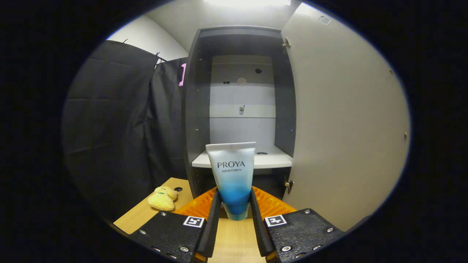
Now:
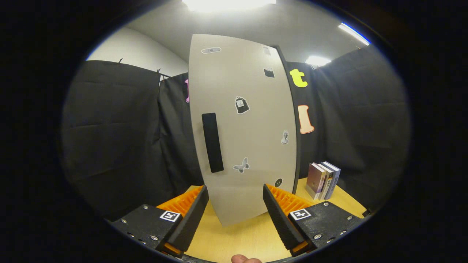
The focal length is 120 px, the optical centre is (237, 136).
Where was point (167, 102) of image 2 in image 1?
[159, 83]
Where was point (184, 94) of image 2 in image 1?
[178, 78]
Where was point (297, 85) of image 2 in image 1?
hidden
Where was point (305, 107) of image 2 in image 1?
hidden
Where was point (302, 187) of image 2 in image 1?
hidden
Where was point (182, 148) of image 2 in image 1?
[167, 134]
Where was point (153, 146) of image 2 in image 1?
[135, 130]
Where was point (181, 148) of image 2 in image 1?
[166, 134]
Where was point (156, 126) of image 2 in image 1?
[143, 108]
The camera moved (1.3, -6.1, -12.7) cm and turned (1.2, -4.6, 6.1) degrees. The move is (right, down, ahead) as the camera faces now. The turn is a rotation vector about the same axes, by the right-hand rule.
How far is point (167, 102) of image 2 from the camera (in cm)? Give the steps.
Match in image 1: (159, 83)
Lens distortion: too large to triangulate
Estimated depth ~ 98.7 cm
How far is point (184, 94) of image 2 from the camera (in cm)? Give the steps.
Match in image 1: (178, 78)
Lens distortion: too large to triangulate
Estimated depth ~ 101.8 cm
